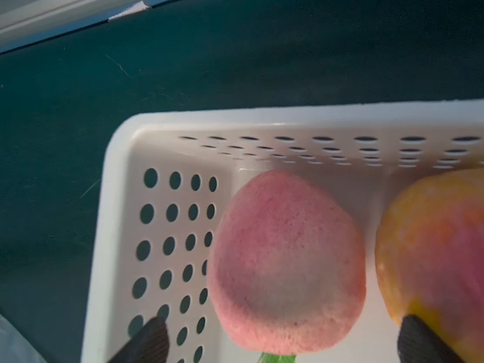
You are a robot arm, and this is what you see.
Q: How far back from the lens is the basket? Measure in millimeters. Leave out the unit.
A: 116
Q: What's the minimum gripper opening that fits around the peach? Measure in millimeters. Leave out the unit.
A: 63
Q: How far from the camera would you say the peach is? Measure in millimeters. Leave out the unit.
A: 107
Q: Please determine how far apart the peach seen at (285, 261) and the basket seen at (107, 252) are. Measure in millimeters. Leave out the unit.
A: 71
